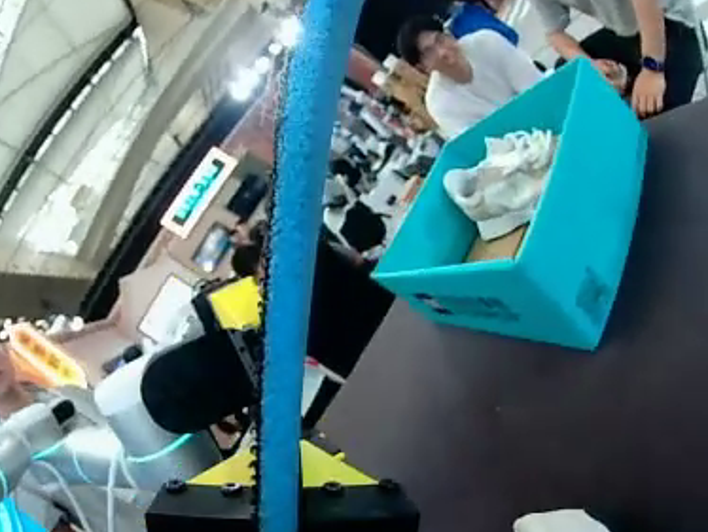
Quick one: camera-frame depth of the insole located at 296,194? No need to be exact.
6 cm

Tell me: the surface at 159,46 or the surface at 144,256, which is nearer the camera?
the surface at 159,46

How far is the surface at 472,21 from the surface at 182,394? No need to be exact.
306 cm

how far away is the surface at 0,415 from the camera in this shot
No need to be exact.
73 cm

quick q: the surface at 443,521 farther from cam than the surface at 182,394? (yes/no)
yes

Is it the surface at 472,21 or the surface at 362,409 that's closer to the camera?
the surface at 362,409

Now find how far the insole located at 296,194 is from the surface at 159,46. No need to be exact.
700 cm

